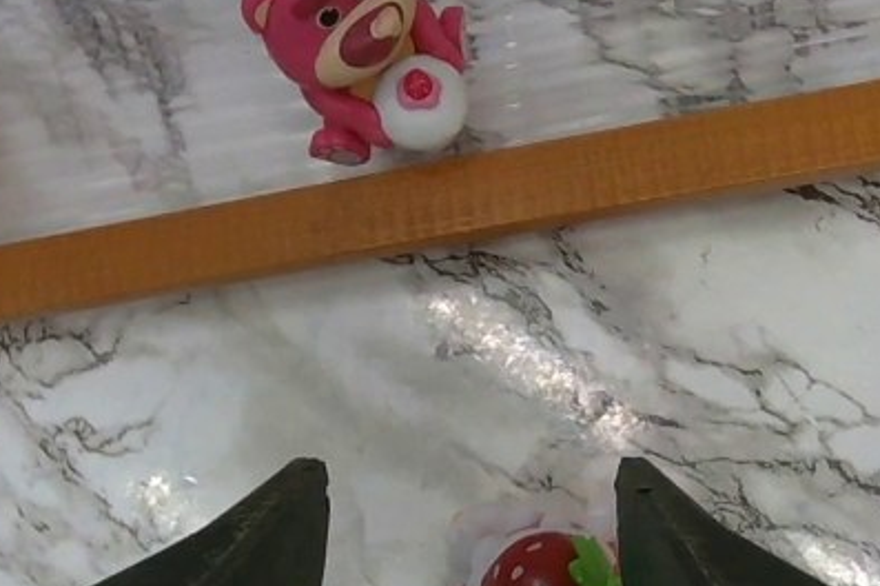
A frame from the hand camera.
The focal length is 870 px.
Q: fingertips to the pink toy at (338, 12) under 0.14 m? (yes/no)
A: Yes.
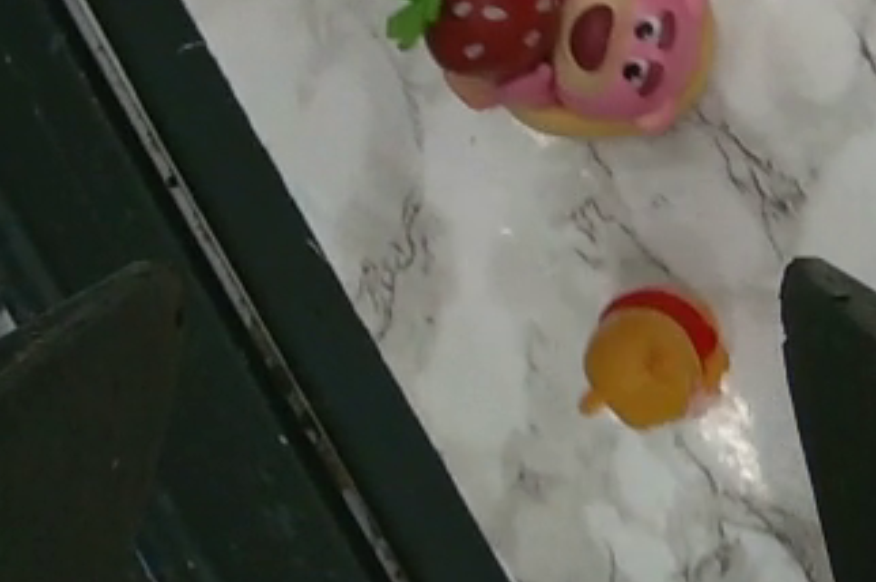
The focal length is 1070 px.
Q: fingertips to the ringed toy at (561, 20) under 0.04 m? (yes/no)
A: No.
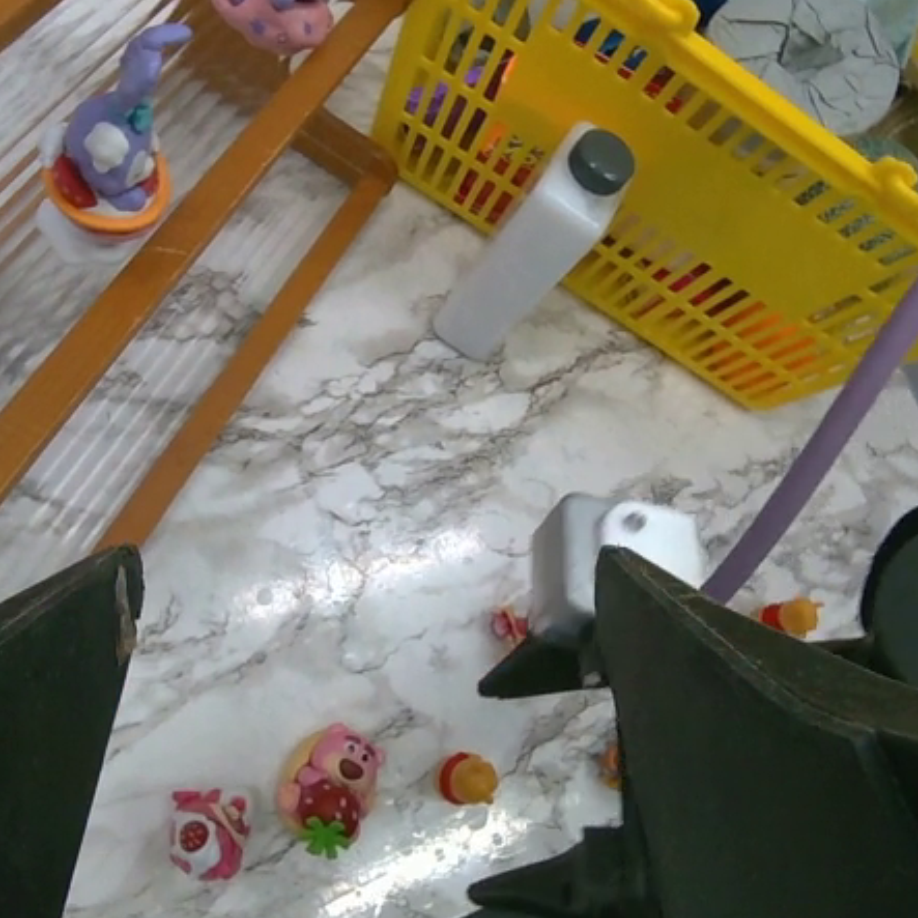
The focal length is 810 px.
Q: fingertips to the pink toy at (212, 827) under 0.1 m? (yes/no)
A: No.
